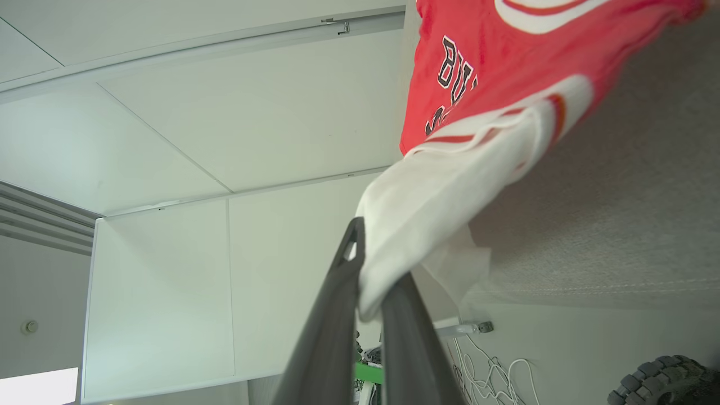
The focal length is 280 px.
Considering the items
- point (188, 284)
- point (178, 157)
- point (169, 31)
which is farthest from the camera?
point (188, 284)

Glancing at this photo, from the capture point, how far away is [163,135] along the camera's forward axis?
0.84 m

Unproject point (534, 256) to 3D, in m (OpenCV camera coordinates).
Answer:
(0.159, 0.051, 0.253)

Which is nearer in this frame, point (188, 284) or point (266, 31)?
point (266, 31)

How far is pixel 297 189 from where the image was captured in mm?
1299

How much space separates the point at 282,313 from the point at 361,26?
1.06 metres

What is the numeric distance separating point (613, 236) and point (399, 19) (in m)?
0.73

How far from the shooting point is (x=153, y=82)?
678 millimetres

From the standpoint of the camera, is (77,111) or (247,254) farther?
(247,254)

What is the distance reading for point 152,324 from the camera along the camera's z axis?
108.9cm

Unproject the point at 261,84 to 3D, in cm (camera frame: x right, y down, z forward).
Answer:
(-27.5, -32.6, 76.9)

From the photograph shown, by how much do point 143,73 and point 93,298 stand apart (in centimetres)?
102.7

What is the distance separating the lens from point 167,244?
1.18 metres

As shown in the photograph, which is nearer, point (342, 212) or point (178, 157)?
point (178, 157)

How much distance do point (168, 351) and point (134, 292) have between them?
0.29 meters

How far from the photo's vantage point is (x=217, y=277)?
116.3 centimetres

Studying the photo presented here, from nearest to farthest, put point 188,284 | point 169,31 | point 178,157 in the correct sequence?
point 169,31 < point 178,157 < point 188,284

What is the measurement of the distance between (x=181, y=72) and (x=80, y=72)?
21.3cm

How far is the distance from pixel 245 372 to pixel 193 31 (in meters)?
1.14

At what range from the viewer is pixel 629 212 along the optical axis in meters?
0.15

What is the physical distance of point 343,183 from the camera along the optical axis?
1.33 meters

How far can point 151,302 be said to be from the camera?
1113mm

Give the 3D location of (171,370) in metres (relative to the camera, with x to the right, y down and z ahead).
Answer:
(-0.728, 0.654, 1.044)
